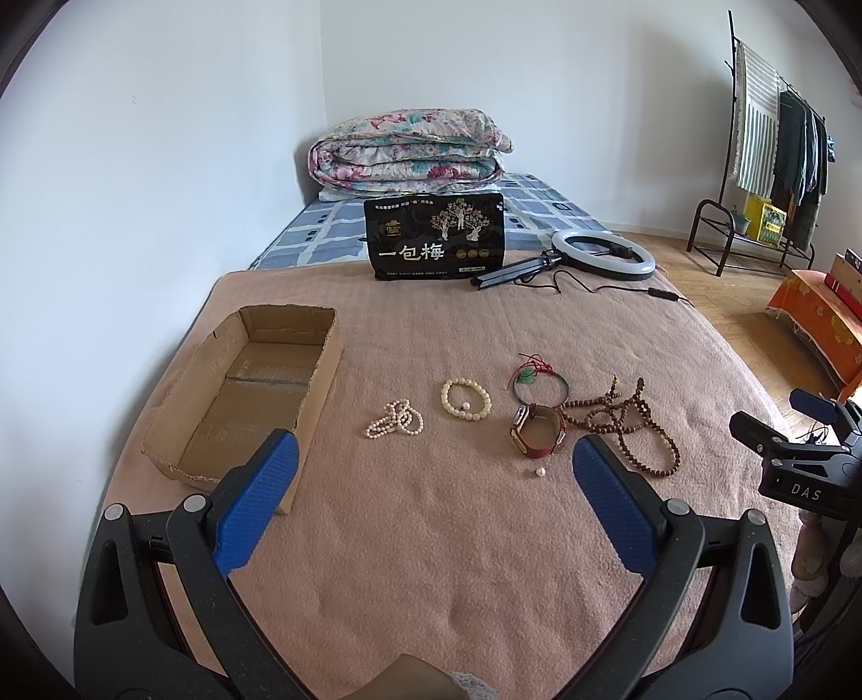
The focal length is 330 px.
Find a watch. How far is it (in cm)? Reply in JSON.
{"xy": [539, 435], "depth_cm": 32.7}
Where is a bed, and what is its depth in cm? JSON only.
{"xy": [431, 539], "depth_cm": 24.8}
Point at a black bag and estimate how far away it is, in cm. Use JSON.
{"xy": [435, 237], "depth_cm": 55.0}
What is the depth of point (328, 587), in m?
0.21
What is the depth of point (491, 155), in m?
1.07
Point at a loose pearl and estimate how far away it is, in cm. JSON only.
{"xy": [540, 471], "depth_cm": 28.9}
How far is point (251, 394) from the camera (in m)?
0.37
